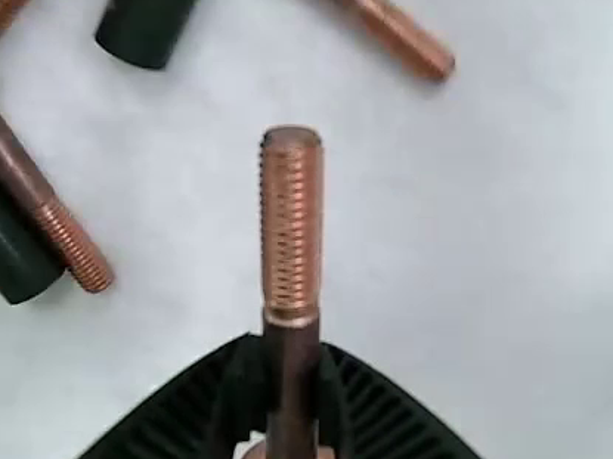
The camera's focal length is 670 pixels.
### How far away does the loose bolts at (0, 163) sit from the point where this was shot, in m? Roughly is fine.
0.17 meters.

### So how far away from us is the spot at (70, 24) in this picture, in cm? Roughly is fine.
17 centimeters.

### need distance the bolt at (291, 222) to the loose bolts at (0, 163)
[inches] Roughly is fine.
4 inches.

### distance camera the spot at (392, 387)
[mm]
116 millimeters.

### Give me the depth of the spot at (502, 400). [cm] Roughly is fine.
21 centimeters.

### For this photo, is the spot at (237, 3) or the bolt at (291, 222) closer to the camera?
The bolt at (291, 222).

